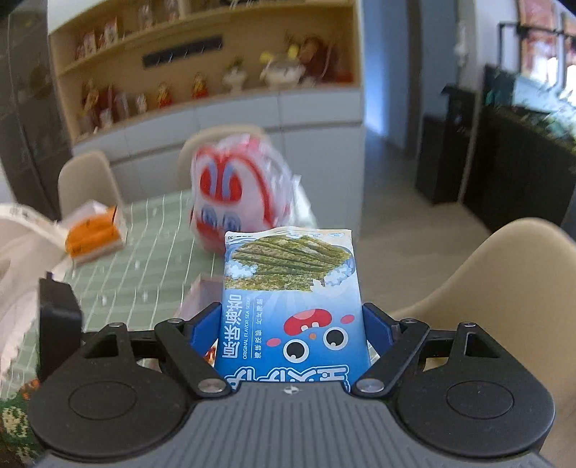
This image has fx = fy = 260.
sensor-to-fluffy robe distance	Fluffy robe not visible
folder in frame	No
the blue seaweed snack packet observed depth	12.1 cm
